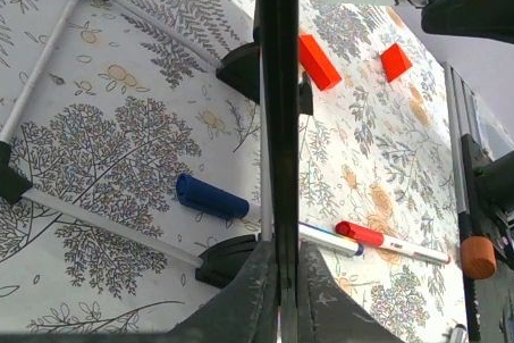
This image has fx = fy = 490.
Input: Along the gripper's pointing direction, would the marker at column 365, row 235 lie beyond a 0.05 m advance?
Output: Yes
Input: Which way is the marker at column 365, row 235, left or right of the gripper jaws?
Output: I'm going with right.
